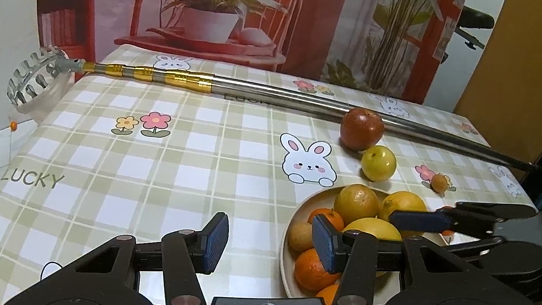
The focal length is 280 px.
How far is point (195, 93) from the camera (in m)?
0.428
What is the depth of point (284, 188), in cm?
31.6
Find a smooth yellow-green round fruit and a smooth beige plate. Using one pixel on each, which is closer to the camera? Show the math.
Smooth yellow-green round fruit: at (379, 164), depth ~ 33.9 cm
Smooth beige plate: at (387, 285), depth ~ 23.3 cm
Comparison: 23.3 < 33.9
Answer: smooth beige plate
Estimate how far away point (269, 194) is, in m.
0.305
